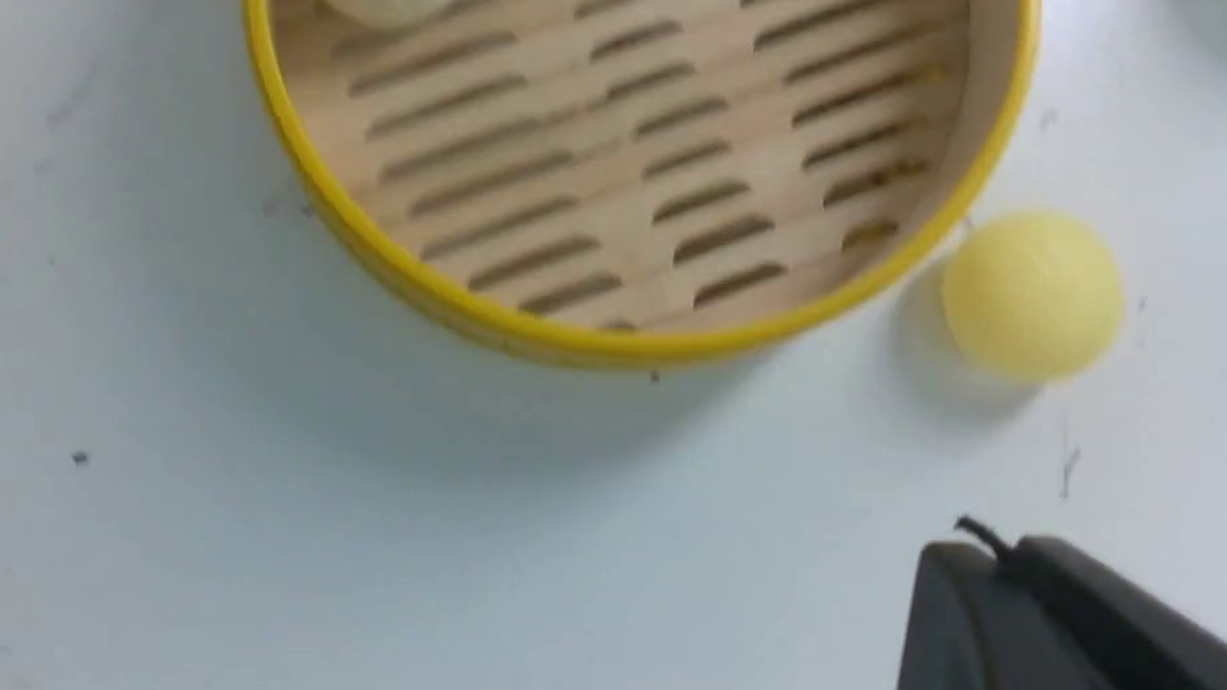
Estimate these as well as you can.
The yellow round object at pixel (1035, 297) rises 37 mm from the table.
